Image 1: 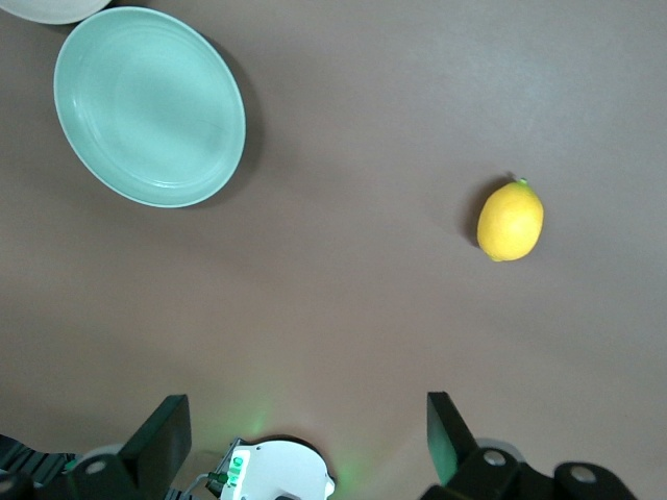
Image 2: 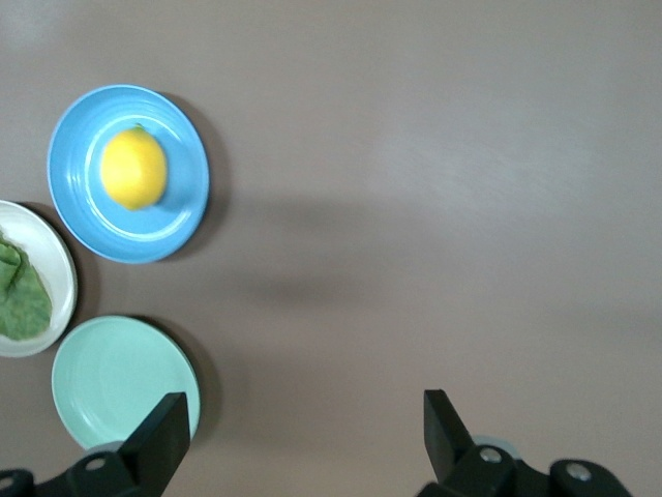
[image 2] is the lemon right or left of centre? left
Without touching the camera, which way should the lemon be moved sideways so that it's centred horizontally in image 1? left
